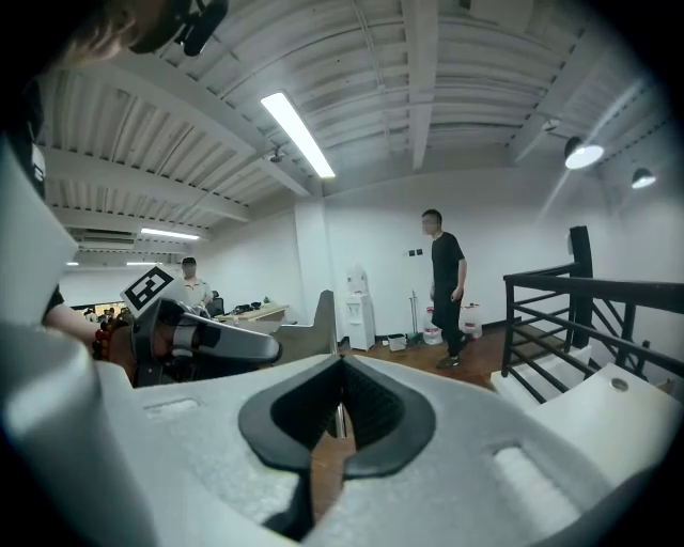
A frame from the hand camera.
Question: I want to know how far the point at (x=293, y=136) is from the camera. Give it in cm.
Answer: 111

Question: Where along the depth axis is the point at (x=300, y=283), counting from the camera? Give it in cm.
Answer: 298

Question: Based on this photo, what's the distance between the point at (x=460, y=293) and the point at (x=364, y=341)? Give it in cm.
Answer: 150

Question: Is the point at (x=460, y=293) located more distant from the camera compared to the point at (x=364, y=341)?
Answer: No

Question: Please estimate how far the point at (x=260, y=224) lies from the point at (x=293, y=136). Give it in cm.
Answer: 245

